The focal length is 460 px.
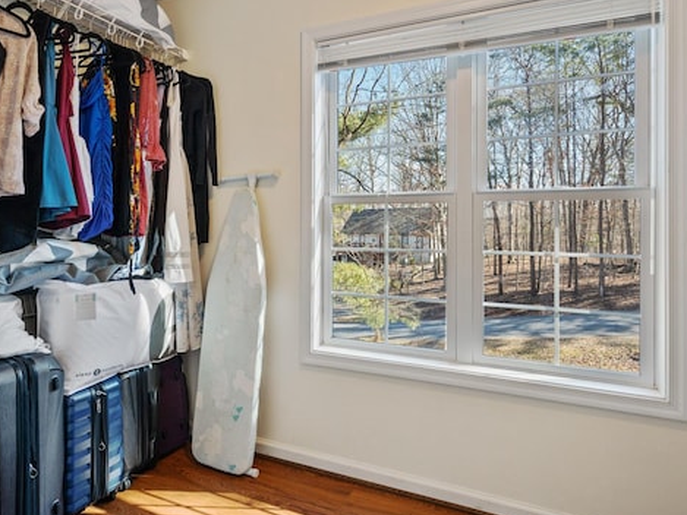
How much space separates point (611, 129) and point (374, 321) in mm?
1371

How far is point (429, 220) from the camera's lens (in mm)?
2214

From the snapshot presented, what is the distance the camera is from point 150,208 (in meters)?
2.30

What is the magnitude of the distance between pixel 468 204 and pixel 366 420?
3.75 feet

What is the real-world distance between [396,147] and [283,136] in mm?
598

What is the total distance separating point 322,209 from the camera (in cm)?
242

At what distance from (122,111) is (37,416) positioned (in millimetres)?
1310

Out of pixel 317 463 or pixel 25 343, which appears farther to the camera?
pixel 317 463

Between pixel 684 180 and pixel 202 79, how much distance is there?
230 centimetres

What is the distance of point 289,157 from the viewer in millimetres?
2384

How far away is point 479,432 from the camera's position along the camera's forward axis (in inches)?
80.5

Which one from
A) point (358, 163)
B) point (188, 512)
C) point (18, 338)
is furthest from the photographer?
point (358, 163)

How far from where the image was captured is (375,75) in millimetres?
2305

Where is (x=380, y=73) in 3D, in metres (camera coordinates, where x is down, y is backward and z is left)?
(-0.94, -2.30, -0.19)

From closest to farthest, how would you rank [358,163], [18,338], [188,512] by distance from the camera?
[18,338]
[188,512]
[358,163]

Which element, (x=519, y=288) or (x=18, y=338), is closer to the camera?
(x=18, y=338)

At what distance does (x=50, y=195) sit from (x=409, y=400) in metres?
1.74

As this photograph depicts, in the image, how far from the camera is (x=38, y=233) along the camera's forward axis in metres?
1.93

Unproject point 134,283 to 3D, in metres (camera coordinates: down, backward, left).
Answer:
(0.12, -2.21, 1.00)

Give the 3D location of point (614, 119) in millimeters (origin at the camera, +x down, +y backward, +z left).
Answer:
(-573, -1869, -1117)

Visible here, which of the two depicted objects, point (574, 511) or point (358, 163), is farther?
point (358, 163)

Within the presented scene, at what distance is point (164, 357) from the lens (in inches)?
95.4

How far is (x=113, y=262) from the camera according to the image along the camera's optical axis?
221 centimetres
